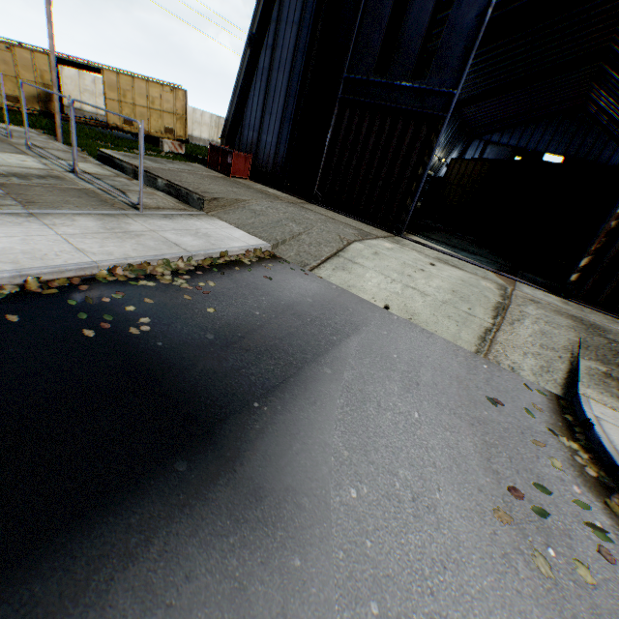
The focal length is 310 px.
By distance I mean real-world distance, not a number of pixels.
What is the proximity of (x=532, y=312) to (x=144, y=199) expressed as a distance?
37.4 ft

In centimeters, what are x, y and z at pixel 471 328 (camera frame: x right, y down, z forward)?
(369, 43, 705)

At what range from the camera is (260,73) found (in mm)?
14789

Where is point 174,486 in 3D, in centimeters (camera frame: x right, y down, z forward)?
(-115, 151, 264)

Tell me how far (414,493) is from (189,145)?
112 feet

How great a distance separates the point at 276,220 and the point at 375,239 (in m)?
3.53

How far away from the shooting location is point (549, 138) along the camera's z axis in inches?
1738

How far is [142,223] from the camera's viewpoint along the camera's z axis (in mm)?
7621

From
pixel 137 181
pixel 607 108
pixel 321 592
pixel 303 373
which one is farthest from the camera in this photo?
pixel 607 108

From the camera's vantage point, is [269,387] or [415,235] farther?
[415,235]

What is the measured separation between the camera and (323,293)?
721 cm

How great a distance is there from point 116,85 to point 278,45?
1355cm

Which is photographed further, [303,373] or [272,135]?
[272,135]

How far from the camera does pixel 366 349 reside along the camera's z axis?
5.47 meters

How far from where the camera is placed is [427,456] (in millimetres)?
3656

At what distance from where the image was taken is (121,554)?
7.09ft

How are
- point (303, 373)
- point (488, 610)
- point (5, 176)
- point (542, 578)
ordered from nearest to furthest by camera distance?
1. point (488, 610)
2. point (542, 578)
3. point (303, 373)
4. point (5, 176)

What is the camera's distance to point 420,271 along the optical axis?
869cm

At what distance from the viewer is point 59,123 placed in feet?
48.5

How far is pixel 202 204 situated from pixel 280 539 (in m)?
9.73

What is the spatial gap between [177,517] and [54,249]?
5201 mm

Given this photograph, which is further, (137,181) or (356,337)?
(137,181)

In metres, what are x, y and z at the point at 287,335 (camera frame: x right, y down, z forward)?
(-0.37, 0.43, 5.23)
